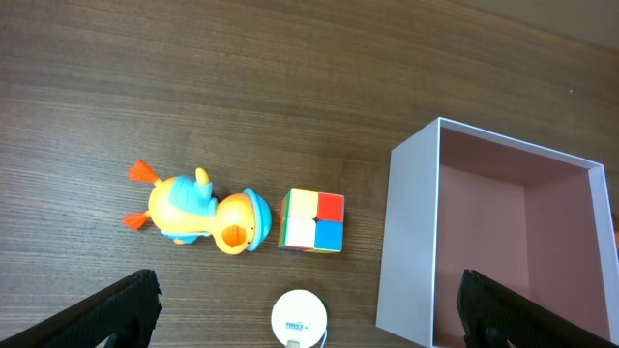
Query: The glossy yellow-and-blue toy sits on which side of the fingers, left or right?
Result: Left.
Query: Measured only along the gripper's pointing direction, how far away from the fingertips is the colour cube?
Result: 16.3 centimetres.
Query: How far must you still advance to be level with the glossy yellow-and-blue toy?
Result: 14.1 centimetres.
